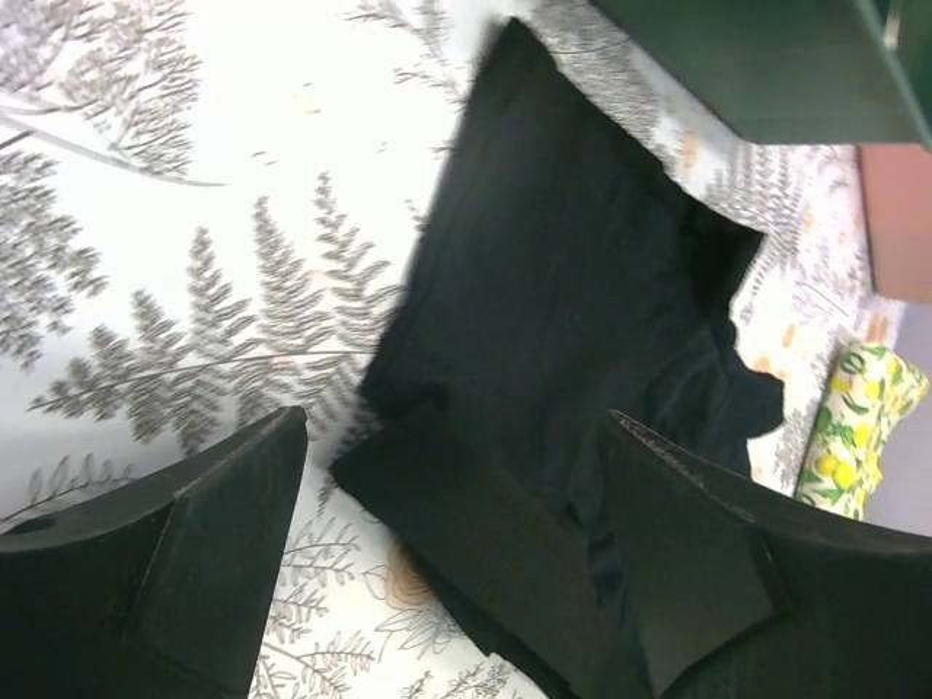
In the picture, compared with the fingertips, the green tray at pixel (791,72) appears higher.
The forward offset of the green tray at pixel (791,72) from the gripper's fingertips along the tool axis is 14 centimetres.
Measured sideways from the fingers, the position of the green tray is 13 centimetres to the right.
